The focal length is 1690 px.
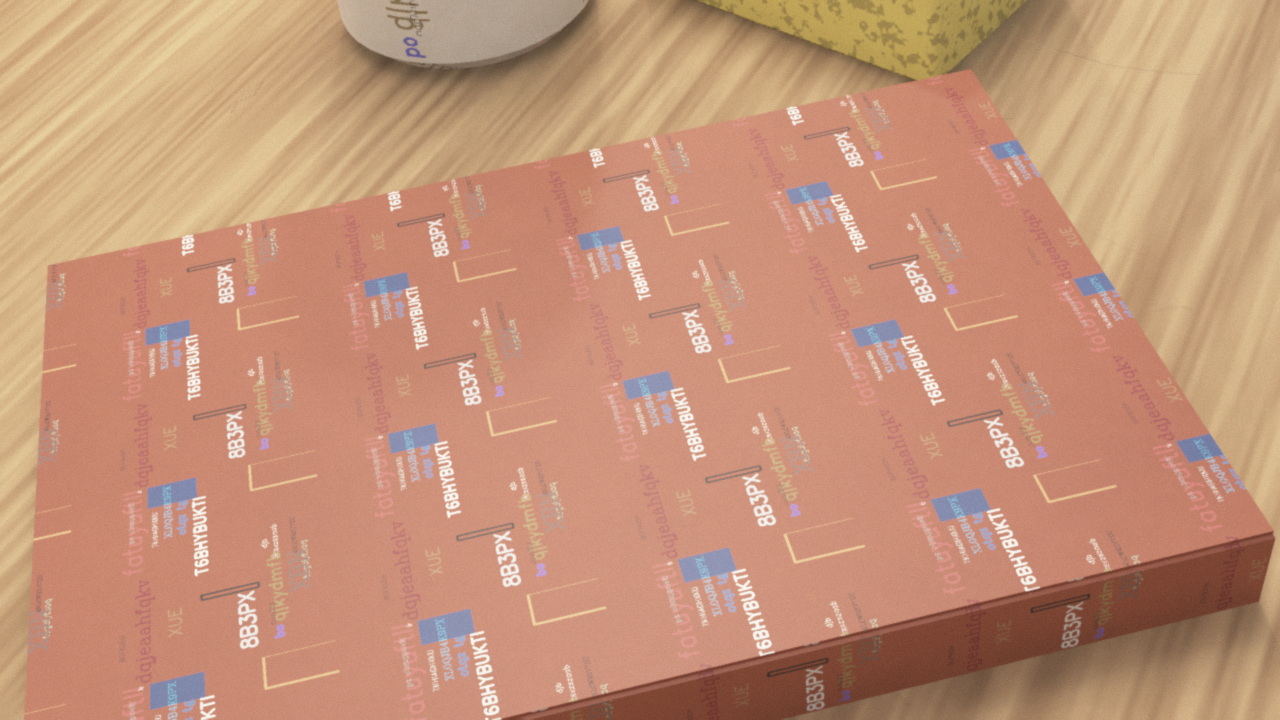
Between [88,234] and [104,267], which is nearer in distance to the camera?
[104,267]

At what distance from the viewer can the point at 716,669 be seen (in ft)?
1.025

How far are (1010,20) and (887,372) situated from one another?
0.170 meters

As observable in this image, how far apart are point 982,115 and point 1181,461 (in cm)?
12.1

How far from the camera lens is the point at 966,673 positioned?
33.0 centimetres

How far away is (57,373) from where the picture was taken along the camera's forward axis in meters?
0.387

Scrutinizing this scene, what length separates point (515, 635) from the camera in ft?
1.054

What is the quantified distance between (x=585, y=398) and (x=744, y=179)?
81 mm

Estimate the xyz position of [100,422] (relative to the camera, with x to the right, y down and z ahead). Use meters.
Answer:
(-0.119, 0.014, 0.374)

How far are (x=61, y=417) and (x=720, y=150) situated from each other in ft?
0.555

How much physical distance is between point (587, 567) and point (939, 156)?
0.484ft

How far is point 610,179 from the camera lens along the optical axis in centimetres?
41.9

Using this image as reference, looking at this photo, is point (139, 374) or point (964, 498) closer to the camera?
point (964, 498)

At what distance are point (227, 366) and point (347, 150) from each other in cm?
10.9

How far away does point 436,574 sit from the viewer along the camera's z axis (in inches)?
13.14

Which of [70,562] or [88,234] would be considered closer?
[70,562]

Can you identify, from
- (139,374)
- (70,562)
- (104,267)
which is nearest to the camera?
(70,562)

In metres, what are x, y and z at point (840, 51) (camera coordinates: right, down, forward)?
(0.057, -0.088, 0.481)

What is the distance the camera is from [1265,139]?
438mm

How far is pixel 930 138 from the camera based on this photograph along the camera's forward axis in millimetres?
418

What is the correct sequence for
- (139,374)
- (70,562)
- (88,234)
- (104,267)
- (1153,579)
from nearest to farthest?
(1153,579)
(70,562)
(139,374)
(104,267)
(88,234)

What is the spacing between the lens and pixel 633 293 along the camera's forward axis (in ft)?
1.271

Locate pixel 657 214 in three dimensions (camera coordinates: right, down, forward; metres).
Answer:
(0.004, -0.035, 0.407)
